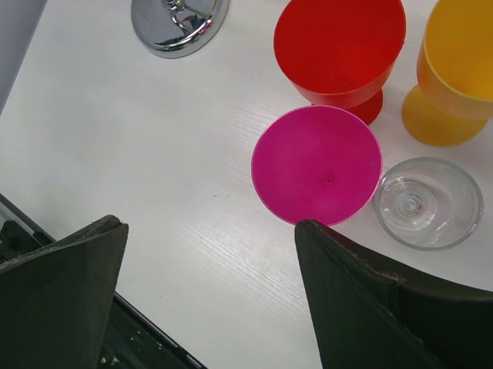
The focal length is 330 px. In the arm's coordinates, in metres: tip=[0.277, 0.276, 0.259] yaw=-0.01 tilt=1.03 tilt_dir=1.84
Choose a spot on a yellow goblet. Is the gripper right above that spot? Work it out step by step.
Yellow goblet: at (482, 51)
Going straight down, the gripper lands at: (304, 217)
Gap right in the image ≈ 0.149 m
Gap up in the image ≈ 0.126 m
Image right, in the arm's axes = (cos(yaw), sin(yaw)) = (cos(-0.01), sin(-0.01)) = (1.000, -0.010)
Image up, in the arm's axes = (-sin(yaw), cos(yaw)) = (0.010, 1.000)
Move = gap right * image right + gap up * image up = 0.149 * (1.000, -0.010) + 0.126 * (0.010, 1.000) = (0.150, 0.125) m
Goal = tip + move = (0.277, 0.276) + (0.150, 0.125) = (0.427, 0.401) m
Distance to move = sqrt(0.150^2 + 0.125^2) = 0.195 m
Lined up (within 0.02 m)? 0.195 >= 0.02, so no
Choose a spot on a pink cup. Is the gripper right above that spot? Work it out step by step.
Pink cup: at (316, 157)
Going straight down, the gripper lands at: (304, 217)
Gap right in the image ≈ 0.026 m
Gap up in the image ≈ 0.054 m
Image right, in the arm's axes = (cos(yaw), sin(yaw)) = (cos(-0.01), sin(-0.01)) = (1.000, -0.010)
Image up, in the arm's axes = (-sin(yaw), cos(yaw)) = (0.010, 1.000)
Move = gap right * image right + gap up * image up = 0.026 * (1.000, -0.010) + 0.054 * (0.010, 1.000) = (0.027, 0.054) m
Goal = tip + move = (0.277, 0.276) + (0.027, 0.054) = (0.304, 0.330) m
Distance to move = sqrt(0.027^2 + 0.054^2) = 0.060 m
Lined up (within 0.02 m)? 0.060 >= 0.02, so no
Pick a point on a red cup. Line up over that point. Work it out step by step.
Red cup: at (339, 36)
Going straight down, the gripper lands at: (304, 217)
Gap right in the image ≈ 0.050 m
Gap up in the image ≈ 0.148 m
Image right, in the arm's axes = (cos(yaw), sin(yaw)) = (cos(-0.01), sin(-0.01)) = (1.000, -0.010)
Image up, in the arm's axes = (-sin(yaw), cos(yaw)) = (0.010, 1.000)
Move = gap right * image right + gap up * image up = 0.050 * (1.000, -0.010) + 0.148 * (0.010, 1.000) = (0.051, 0.147) m
Goal = tip + move = (0.277, 0.276) + (0.051, 0.147) = (0.328, 0.423) m
Distance to move = sqrt(0.051^2 + 0.147^2) = 0.156 m
Already lined up (within 0.02 m)? 0.156 >= 0.02, so no
